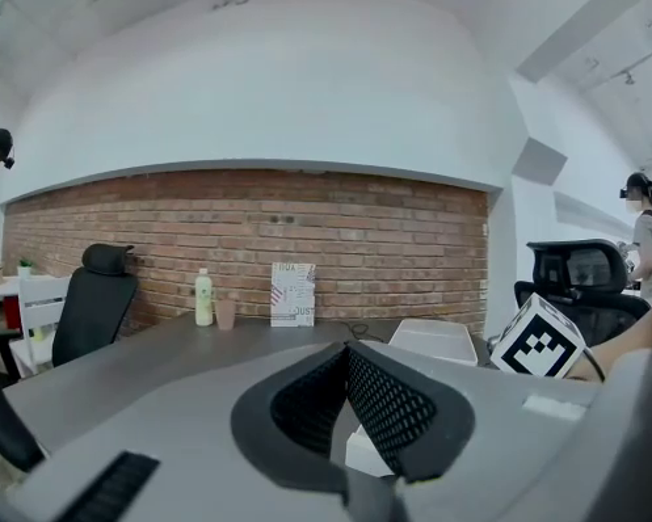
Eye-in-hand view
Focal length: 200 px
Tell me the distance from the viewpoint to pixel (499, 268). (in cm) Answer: 82.8 cm.
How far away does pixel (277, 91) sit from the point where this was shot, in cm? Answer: 72.9 cm.
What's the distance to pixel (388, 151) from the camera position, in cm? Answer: 74.3 cm.
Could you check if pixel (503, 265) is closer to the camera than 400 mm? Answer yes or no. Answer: No.
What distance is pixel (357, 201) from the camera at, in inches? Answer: 35.1 in.
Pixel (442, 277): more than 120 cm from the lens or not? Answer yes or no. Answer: No.
